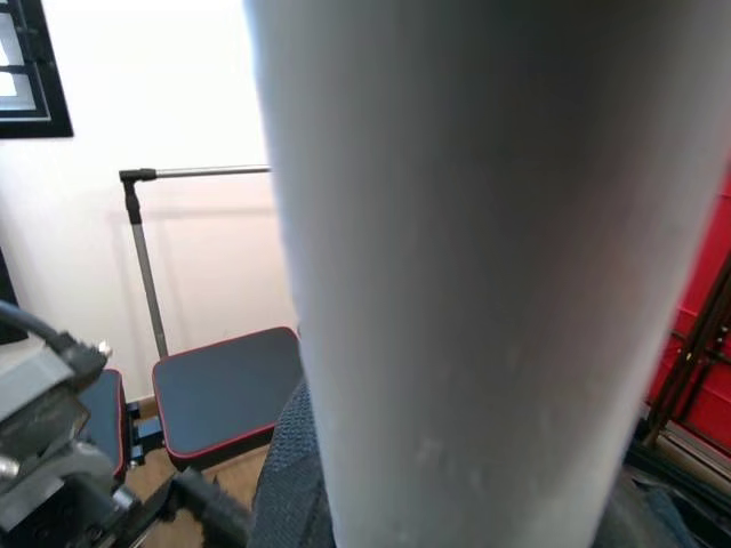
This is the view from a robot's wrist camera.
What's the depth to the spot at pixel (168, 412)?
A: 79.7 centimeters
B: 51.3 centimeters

A

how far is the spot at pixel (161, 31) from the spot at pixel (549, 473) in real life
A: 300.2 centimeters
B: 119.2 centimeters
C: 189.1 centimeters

B

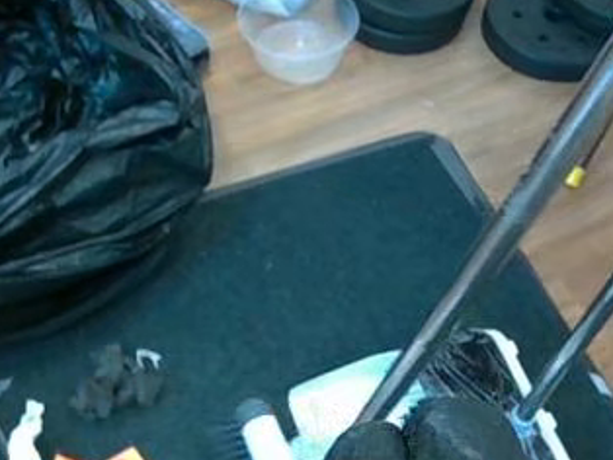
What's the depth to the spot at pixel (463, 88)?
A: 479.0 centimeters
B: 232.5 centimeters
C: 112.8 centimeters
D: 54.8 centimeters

C

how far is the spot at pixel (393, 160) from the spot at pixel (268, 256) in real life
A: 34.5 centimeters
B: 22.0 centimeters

B

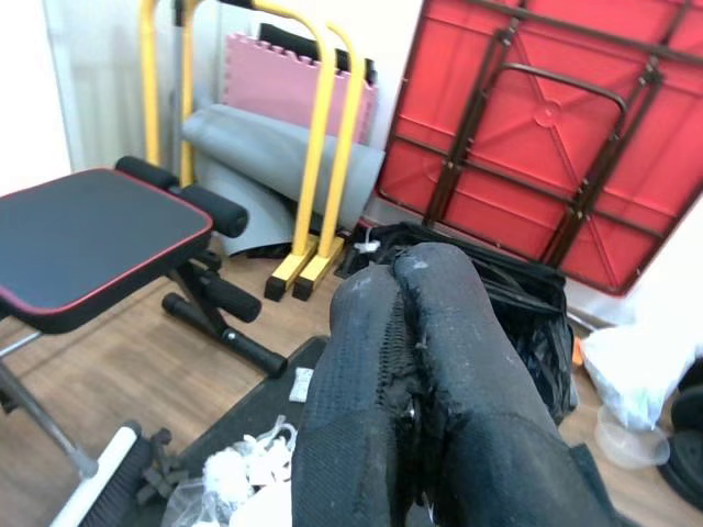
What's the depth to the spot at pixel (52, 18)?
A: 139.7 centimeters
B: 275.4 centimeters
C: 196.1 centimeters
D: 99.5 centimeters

D

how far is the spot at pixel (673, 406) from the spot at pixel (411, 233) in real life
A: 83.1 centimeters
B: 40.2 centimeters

A

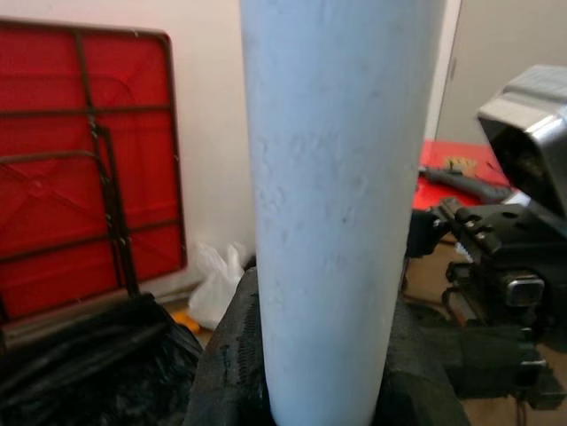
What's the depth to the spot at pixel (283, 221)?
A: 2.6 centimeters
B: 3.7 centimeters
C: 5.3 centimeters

C

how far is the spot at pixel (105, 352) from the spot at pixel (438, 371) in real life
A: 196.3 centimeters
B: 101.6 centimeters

B

